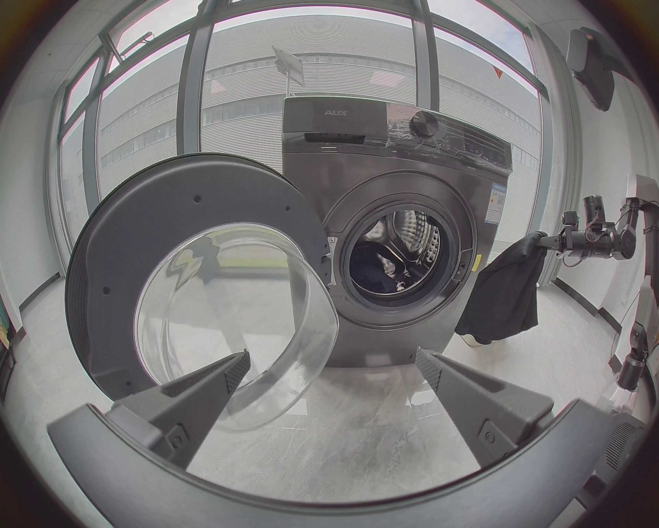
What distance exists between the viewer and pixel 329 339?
0.963 ft

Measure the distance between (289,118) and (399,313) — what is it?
58.2 cm

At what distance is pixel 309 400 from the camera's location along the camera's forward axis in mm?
532

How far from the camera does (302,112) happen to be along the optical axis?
0.948 feet

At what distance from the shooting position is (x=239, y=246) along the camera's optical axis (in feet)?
0.674

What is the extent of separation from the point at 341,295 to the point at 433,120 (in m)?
0.485

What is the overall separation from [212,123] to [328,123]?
3.903 feet

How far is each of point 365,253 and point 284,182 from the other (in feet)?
1.668

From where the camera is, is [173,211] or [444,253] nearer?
[173,211]

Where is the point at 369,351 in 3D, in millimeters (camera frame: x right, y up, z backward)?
(145, -319, -599)

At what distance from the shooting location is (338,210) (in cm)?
39.1

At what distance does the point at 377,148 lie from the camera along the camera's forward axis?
0.322 m

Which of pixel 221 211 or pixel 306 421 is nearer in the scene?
pixel 221 211

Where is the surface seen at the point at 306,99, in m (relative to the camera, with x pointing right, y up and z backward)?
(-0.046, 0.329, -0.279)

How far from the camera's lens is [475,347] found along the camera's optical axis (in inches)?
27.43

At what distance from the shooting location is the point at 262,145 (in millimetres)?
990

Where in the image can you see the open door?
(234, 322)
